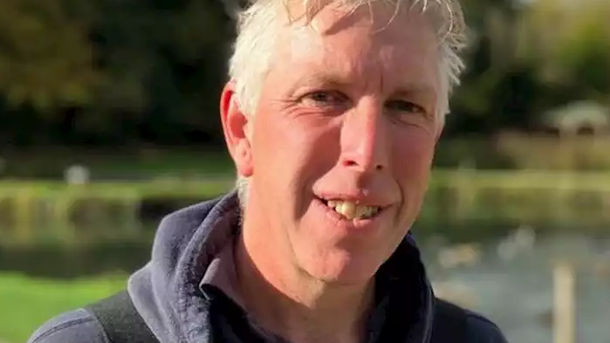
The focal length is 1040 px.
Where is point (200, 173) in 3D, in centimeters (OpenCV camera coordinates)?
(-302, 5, 3023)

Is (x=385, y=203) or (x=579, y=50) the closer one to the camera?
(x=385, y=203)

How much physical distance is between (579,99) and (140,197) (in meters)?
26.0

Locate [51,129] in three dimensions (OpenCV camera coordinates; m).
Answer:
(-7.94, -1.30, 32.79)

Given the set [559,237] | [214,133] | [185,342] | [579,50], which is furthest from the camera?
[579,50]

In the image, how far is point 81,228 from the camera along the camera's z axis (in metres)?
19.5

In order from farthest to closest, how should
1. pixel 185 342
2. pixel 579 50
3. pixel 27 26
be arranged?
pixel 579 50
pixel 27 26
pixel 185 342

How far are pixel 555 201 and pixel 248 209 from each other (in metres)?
25.0

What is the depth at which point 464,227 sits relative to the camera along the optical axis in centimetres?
2096

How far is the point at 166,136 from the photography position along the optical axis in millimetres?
34444

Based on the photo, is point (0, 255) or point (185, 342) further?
point (0, 255)

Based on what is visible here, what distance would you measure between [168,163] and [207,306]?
30958 millimetres

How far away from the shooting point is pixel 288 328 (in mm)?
1329

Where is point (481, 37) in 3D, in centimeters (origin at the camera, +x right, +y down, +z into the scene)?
(641, -488, 3813)

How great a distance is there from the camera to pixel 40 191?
69.6 ft

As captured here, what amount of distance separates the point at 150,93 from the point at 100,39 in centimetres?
238

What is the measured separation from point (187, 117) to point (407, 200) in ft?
108

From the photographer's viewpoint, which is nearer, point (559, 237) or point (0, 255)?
point (0, 255)

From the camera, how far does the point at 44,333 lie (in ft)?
4.11

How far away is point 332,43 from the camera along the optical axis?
122 centimetres

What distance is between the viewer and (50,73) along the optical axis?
30335mm

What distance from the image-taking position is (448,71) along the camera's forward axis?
134cm

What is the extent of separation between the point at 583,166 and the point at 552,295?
19.3 metres
